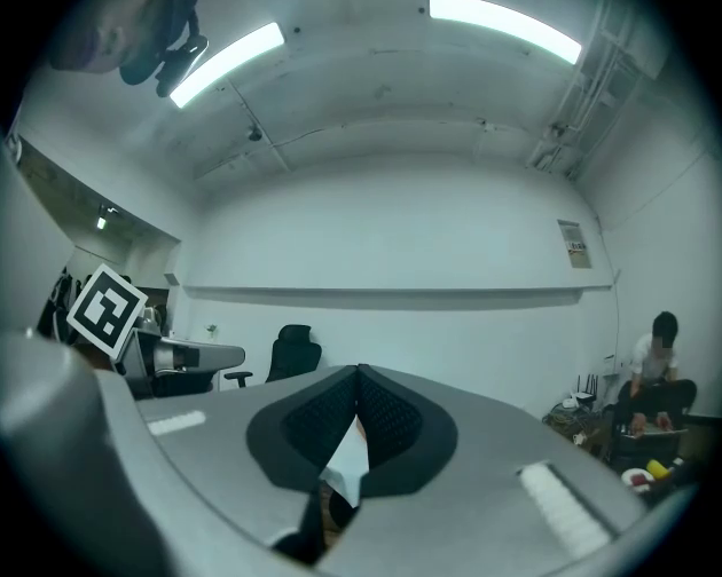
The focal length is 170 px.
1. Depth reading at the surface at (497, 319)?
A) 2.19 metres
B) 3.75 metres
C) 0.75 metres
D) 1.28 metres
D
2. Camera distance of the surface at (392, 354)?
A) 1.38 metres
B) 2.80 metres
A
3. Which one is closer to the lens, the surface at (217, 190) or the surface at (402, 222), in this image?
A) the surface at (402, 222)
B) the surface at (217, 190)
A
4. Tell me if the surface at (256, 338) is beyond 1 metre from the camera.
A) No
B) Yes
B
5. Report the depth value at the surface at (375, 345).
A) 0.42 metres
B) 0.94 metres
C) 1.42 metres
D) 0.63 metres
C
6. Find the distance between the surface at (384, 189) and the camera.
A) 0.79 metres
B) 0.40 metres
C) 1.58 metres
C
